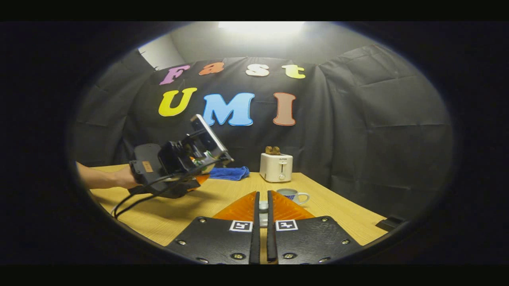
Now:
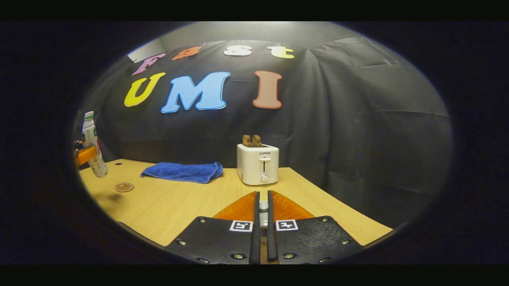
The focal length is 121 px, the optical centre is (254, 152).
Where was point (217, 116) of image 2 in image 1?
[245, 131]
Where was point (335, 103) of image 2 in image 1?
[338, 120]
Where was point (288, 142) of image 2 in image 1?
[300, 152]
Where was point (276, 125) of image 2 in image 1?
[291, 139]
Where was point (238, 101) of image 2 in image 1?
[261, 119]
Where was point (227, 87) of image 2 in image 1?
[253, 108]
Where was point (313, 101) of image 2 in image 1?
[320, 119]
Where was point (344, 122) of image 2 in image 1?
[344, 135]
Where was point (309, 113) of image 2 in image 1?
[316, 128]
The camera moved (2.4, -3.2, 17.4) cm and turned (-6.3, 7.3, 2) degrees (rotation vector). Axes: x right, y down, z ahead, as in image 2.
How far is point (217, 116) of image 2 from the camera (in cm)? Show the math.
Same point in image 1: (245, 131)
Lens distortion: too large to triangulate
Estimated depth ≈ 52.8 cm
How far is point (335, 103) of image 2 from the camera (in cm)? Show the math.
Same point in image 1: (338, 120)
Lens distortion: too large to triangulate
Estimated depth ≈ 50.5 cm
